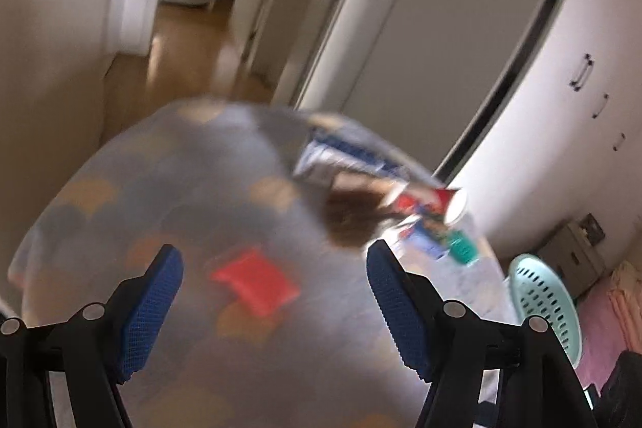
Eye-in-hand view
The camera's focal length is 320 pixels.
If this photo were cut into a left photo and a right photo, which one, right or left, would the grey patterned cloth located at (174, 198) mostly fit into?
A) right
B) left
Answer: B
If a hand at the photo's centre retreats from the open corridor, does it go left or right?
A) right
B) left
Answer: A
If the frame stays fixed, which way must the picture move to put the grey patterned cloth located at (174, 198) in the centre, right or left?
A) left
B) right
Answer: B
